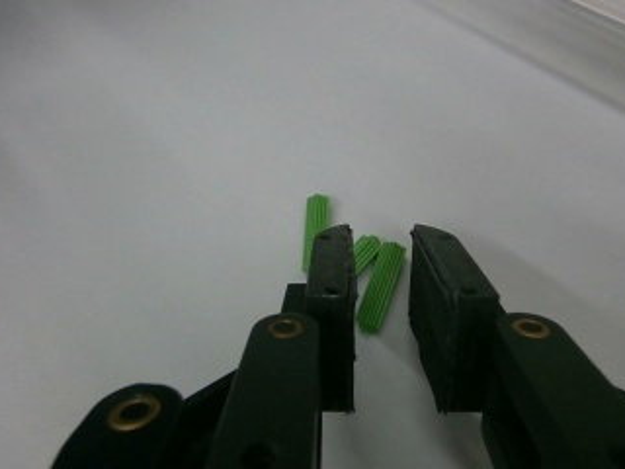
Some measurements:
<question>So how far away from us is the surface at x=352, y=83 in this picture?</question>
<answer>0.150 m.</answer>
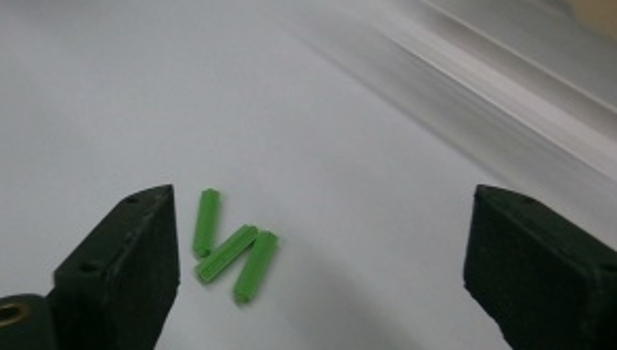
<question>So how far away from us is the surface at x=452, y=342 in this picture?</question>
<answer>0.142 m.</answer>
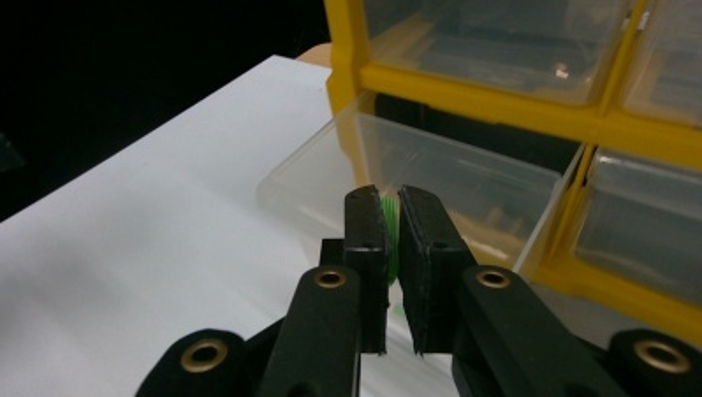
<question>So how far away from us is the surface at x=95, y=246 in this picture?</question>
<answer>0.322 m.</answer>
